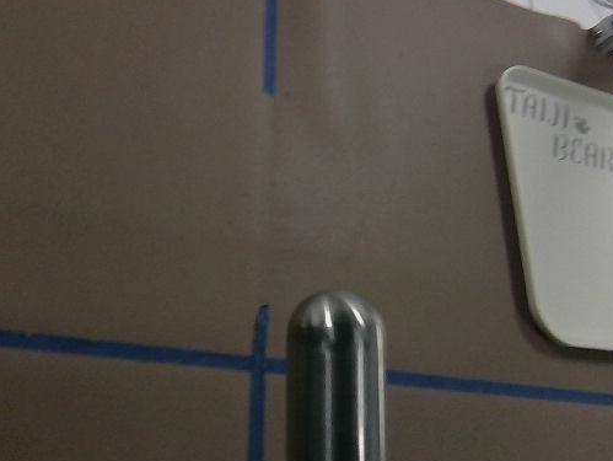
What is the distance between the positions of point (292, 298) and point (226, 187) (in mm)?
87

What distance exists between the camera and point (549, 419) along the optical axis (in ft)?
1.417

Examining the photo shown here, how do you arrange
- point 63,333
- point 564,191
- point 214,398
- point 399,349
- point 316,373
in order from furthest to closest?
point 564,191 → point 399,349 → point 214,398 → point 63,333 → point 316,373

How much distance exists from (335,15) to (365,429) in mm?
425

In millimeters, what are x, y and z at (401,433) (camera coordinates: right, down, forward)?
(63, 135, 377)

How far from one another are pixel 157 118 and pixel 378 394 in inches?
11.91

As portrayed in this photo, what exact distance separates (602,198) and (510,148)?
112mm

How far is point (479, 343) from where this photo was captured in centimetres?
42.9

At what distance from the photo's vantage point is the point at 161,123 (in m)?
0.383

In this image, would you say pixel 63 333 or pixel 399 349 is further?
pixel 399 349

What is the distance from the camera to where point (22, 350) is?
0.303m

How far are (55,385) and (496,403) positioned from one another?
30.0cm

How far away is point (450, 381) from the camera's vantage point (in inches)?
16.01

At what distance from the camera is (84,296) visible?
0.326 meters

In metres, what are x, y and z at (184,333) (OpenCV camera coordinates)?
(-0.073, 0.062, 0.341)

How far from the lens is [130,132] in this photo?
372 millimetres

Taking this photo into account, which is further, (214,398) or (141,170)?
(141,170)

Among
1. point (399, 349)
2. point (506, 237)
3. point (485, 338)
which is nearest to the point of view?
point (399, 349)

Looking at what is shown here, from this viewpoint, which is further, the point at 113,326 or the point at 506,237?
the point at 506,237

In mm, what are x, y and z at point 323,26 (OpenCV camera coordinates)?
(14, -166, 471)

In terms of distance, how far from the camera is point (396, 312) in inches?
16.05

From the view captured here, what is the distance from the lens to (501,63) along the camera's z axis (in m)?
0.550

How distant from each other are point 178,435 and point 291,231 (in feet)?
0.496
